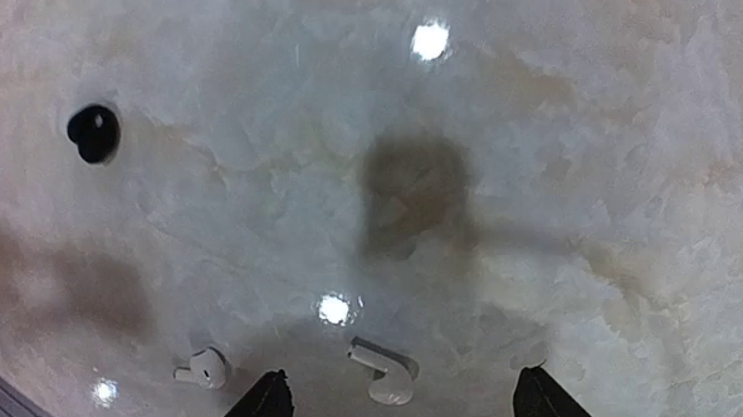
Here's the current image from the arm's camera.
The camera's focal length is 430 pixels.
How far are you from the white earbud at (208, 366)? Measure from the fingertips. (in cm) 11.0 centimetres
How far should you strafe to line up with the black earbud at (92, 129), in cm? left 12.9 centimetres
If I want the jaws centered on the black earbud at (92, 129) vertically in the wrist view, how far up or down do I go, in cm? up 4.1 centimetres
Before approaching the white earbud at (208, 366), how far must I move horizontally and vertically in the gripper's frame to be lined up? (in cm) left 8.3 centimetres; down 5.5 centimetres
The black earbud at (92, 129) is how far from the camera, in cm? 14.8 centimetres
